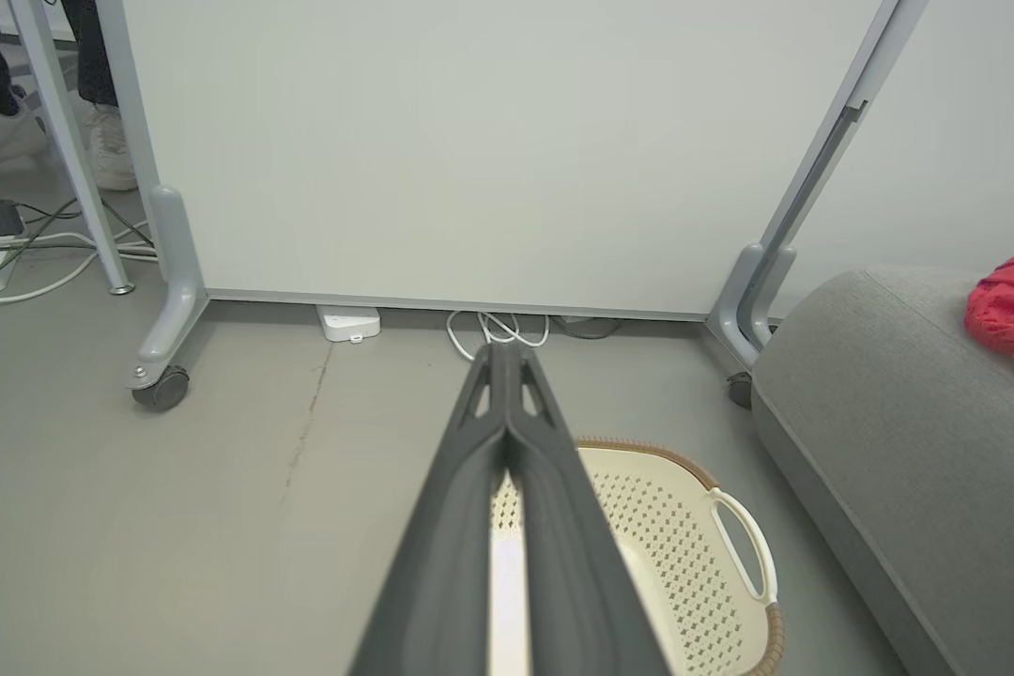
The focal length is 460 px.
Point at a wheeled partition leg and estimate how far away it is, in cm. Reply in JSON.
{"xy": [157, 378], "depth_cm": 57.9}
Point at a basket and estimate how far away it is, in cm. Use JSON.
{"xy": [716, 618], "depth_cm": 42.9}
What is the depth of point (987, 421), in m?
0.394
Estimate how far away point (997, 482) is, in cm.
37.3
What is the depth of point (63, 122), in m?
0.644
